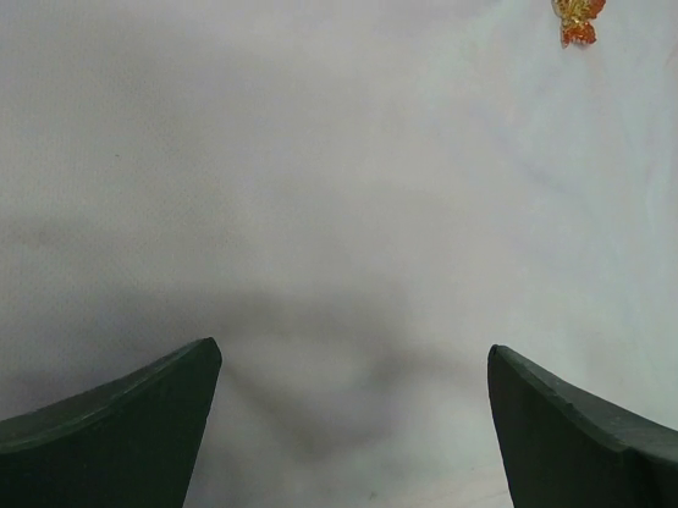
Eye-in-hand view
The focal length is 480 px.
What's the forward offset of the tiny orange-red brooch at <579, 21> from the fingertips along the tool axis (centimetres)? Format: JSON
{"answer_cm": 22.9}
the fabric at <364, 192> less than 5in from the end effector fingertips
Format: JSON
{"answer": true}
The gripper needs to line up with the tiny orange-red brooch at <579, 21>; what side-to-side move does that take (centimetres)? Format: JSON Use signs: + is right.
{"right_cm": 12.9}
